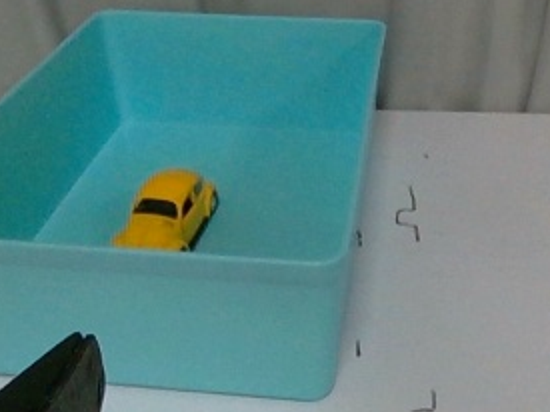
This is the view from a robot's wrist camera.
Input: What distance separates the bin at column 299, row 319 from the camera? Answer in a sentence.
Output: Along the camera's viewing axis, the bin at column 299, row 319 is 0.380 metres out.
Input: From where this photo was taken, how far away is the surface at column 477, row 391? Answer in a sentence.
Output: The z-distance from the camera to the surface at column 477, row 391 is 0.429 metres.
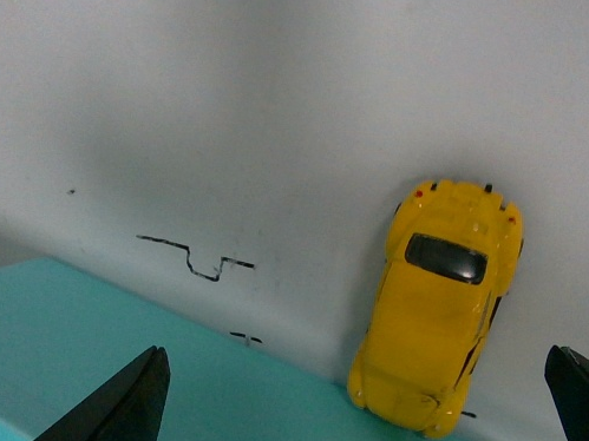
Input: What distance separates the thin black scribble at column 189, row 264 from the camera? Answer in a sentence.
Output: Along the camera's viewing axis, the thin black scribble at column 189, row 264 is 0.241 metres out.
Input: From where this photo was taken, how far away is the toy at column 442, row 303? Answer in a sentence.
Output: The z-distance from the camera to the toy at column 442, row 303 is 0.150 metres.
